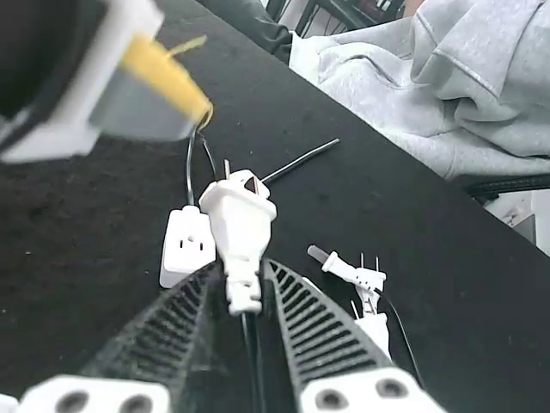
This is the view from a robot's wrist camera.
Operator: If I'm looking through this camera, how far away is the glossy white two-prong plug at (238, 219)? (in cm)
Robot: 11.7
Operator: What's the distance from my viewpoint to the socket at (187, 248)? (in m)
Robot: 0.217
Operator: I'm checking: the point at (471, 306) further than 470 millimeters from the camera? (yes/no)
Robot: No
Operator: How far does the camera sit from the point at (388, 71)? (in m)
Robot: 0.585
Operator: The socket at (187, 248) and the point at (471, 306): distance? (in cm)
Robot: 23.0
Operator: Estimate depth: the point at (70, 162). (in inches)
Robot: 9.5
